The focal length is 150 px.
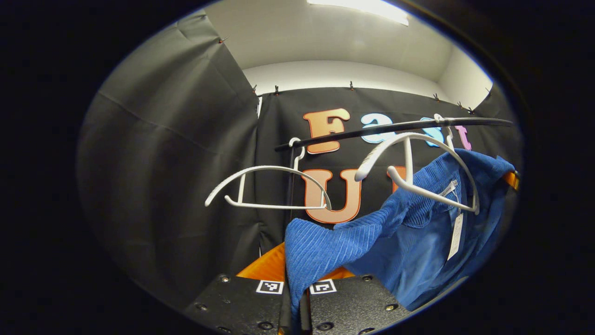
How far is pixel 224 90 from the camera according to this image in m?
0.551

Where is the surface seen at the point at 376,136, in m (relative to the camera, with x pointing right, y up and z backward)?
(0.428, 0.200, -0.698)

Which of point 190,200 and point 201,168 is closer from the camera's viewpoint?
point 190,200

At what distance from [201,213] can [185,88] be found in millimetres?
494

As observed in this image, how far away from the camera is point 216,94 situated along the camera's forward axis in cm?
49.7

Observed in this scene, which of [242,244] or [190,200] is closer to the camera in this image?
[190,200]

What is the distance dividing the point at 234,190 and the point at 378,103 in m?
0.997

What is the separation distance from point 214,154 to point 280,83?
1602 mm

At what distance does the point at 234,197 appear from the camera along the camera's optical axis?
624mm

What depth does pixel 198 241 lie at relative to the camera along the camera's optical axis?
360 millimetres

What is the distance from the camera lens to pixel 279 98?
3.048ft

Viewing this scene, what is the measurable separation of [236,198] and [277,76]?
1.875 meters

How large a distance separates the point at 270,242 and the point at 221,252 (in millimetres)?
343

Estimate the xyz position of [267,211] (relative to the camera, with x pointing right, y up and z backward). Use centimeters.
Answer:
(-15.8, -25.4, -76.3)

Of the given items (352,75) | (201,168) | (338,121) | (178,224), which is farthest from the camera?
(352,75)

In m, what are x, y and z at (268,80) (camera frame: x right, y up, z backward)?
(-0.382, 1.362, -1.641)

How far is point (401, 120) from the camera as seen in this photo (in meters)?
0.695

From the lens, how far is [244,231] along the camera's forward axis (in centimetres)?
64.9

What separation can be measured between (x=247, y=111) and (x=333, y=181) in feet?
2.151

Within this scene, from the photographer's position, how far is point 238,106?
689 mm

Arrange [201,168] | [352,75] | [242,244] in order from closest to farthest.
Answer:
[201,168]
[242,244]
[352,75]

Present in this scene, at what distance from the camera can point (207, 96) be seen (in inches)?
17.42
